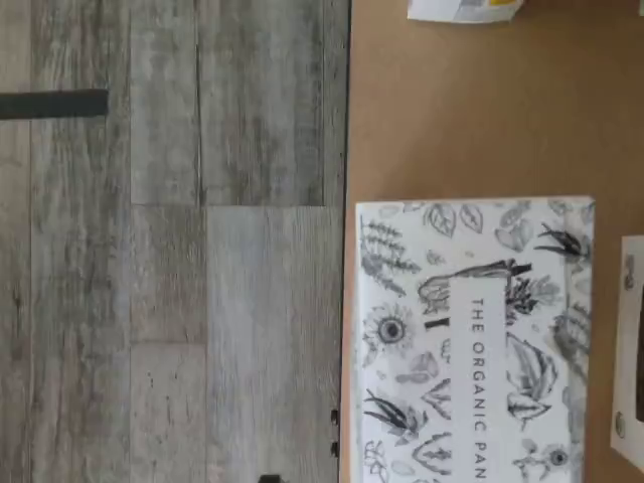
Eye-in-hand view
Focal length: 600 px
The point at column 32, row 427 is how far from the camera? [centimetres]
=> 43.1
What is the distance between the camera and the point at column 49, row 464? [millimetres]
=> 431
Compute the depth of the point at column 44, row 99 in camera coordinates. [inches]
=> 16.8
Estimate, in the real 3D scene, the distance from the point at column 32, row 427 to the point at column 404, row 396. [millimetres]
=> 363
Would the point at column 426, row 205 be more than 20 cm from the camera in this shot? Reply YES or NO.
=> NO
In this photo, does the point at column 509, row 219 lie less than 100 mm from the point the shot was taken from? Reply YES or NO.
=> NO
